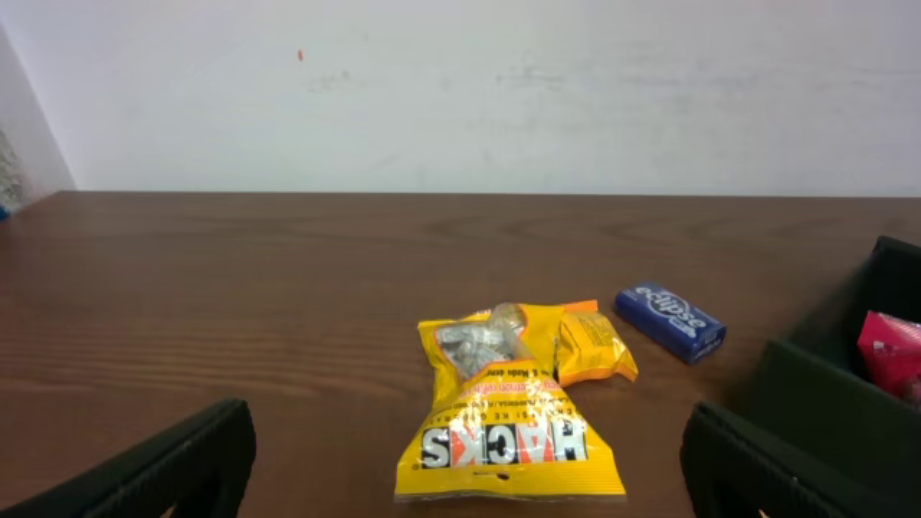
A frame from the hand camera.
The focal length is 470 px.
Direction to move the gripper sideways, toward the yellow packet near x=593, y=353: right.
To line up with the gripper, the blue wrapper must be moved to the left in this image.
